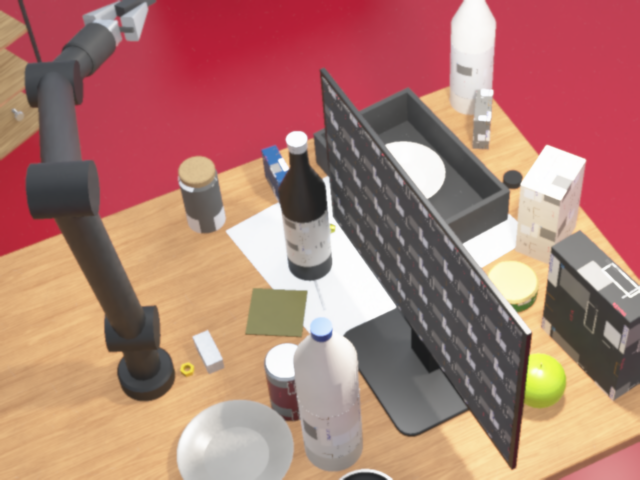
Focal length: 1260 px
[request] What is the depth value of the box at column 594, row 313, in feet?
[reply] 6.0 ft.
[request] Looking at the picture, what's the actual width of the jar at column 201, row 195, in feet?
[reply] 0.2 ft.
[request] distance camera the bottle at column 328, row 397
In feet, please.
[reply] 5.6 ft.
